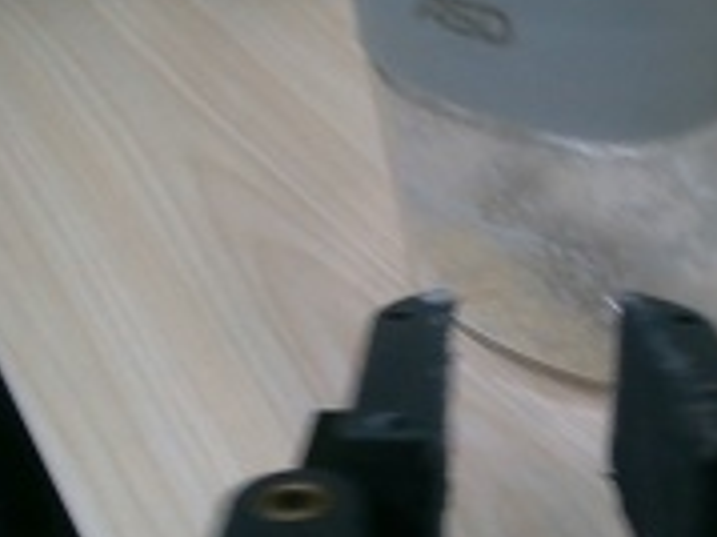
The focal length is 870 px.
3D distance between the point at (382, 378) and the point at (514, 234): 7.8 cm.
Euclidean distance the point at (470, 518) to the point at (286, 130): 13.3 cm.
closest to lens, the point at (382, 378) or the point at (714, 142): The point at (382, 378).
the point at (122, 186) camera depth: 25.2 cm.
